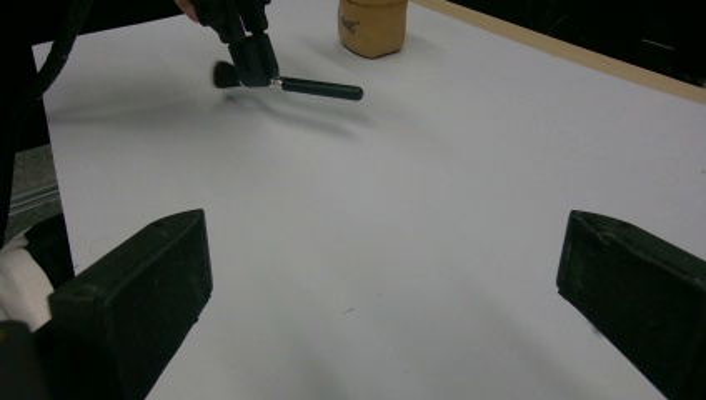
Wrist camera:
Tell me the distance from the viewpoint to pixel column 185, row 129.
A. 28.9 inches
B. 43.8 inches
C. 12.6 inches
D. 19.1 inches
C
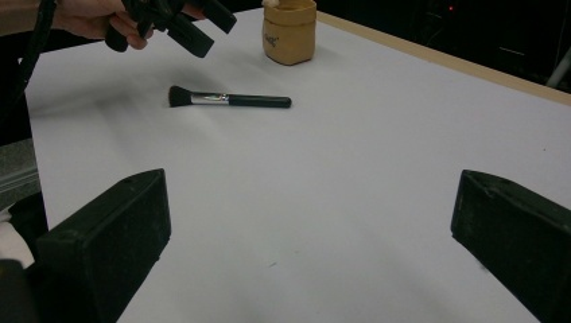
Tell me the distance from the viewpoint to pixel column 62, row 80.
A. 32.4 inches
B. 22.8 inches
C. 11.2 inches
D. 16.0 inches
D
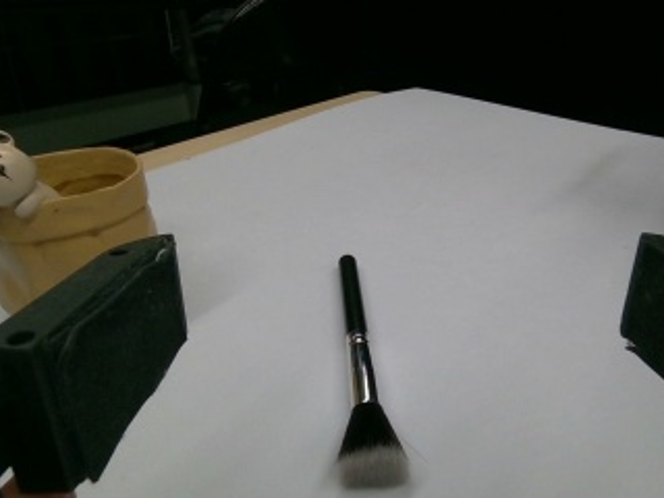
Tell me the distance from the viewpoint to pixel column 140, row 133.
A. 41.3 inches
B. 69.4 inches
B
